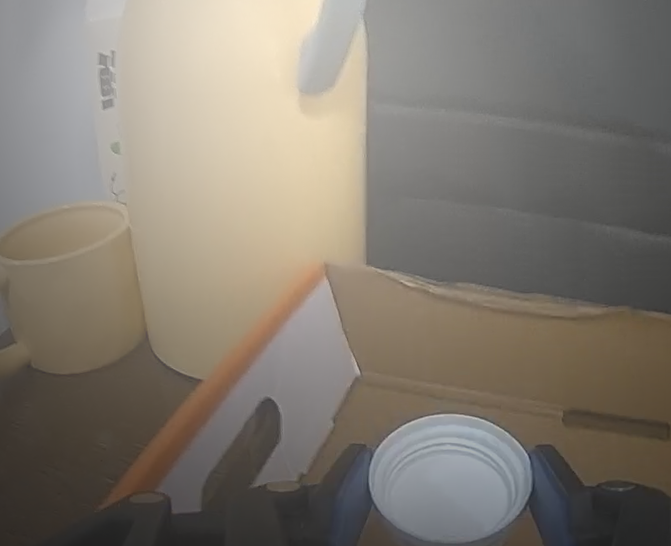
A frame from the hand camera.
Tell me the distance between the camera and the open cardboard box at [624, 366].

11.2 inches

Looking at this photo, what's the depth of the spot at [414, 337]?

12.6 inches

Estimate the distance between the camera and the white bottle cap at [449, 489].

5.4 inches

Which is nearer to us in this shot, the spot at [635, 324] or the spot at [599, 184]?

the spot at [635, 324]

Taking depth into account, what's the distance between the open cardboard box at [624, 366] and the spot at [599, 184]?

5.6 inches

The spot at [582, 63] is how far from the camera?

14.0 inches

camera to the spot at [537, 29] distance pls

14.2 inches

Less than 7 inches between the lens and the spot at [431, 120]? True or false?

false

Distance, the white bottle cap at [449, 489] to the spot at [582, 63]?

12.2 inches

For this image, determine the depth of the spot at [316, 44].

10.3 inches

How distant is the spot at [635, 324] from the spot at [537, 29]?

7.9 inches

